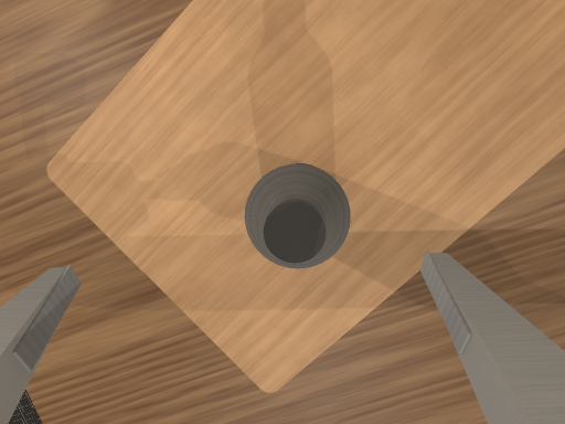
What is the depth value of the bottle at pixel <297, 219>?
About 0.166 metres.
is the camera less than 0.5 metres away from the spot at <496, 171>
Yep.
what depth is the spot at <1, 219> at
About 0.343 metres.
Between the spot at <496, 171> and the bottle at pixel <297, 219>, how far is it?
About 0.230 metres.
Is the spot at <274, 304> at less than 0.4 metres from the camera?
Yep.
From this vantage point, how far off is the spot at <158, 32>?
About 0.308 metres.
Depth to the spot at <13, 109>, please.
About 0.326 metres.
